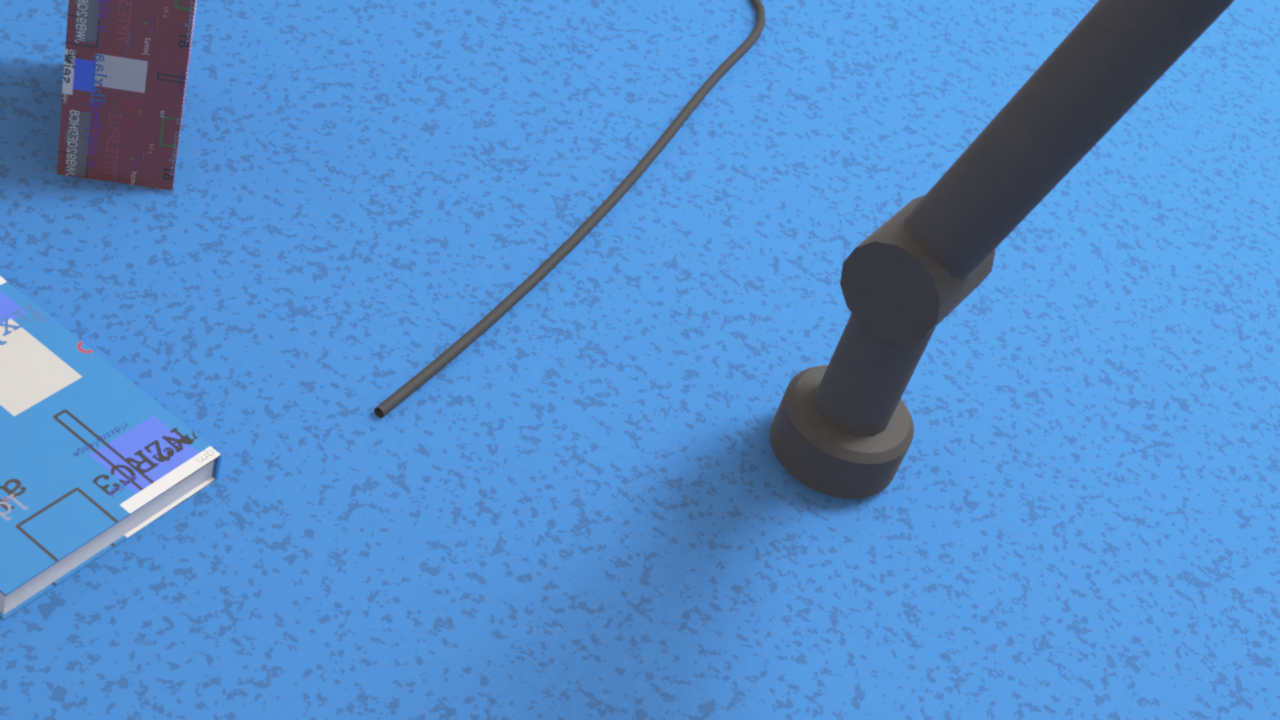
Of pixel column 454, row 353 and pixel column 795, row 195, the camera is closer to pixel column 454, row 353.
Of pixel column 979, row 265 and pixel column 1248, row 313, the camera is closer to pixel column 979, row 265.
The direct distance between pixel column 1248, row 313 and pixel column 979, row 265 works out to 35.4 cm.
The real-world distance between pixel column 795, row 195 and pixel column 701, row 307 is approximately 13.3 cm.
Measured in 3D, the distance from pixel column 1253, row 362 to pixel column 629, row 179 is 39.2 cm.
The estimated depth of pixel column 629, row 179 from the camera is 115.4 cm.
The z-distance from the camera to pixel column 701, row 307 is 109.9 cm.
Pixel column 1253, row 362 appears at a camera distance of 119.2 cm.
